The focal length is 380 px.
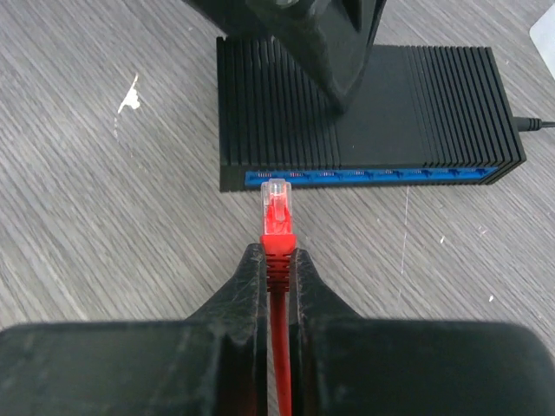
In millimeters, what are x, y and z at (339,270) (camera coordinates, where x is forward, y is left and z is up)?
(168, -28, -28)

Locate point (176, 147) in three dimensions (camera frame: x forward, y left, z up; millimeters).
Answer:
(180, 48, 29)

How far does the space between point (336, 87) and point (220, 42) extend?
6.1cm

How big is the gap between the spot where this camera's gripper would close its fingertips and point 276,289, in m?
0.048

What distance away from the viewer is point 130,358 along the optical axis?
0.032 m

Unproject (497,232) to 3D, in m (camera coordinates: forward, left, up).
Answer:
(0.183, -0.110, -0.012)

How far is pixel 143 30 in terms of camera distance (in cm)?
20.0

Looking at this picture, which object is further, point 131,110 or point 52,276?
point 131,110

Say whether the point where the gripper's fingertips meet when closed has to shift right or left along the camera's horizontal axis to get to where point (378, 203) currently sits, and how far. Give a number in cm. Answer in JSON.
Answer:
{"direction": "right", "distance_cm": 4.8}

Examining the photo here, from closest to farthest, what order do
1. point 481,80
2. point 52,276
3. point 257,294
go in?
point 257,294 < point 52,276 < point 481,80

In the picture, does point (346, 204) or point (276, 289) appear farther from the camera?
point (346, 204)

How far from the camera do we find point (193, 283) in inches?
6.26

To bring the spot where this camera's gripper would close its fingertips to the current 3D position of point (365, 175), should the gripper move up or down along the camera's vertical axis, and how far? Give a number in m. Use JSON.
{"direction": "up", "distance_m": 0.034}

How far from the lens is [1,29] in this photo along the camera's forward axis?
19.1 cm

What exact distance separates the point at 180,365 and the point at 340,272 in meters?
0.141

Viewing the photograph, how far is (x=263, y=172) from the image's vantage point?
15.5 centimetres

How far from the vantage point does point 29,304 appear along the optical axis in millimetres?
149

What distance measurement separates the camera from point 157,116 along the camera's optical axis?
0.604 ft

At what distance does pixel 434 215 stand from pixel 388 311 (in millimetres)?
54

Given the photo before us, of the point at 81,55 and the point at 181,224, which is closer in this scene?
the point at 181,224

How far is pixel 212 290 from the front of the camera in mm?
159

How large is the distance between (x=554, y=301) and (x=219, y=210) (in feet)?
0.541

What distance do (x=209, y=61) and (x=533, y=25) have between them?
203mm

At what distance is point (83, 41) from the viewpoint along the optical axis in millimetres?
194

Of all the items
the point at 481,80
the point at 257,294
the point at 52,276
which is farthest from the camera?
the point at 481,80

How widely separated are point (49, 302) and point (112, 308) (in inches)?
0.96

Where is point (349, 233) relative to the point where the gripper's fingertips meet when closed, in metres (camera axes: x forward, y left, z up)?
(0.025, -0.032, 0.008)
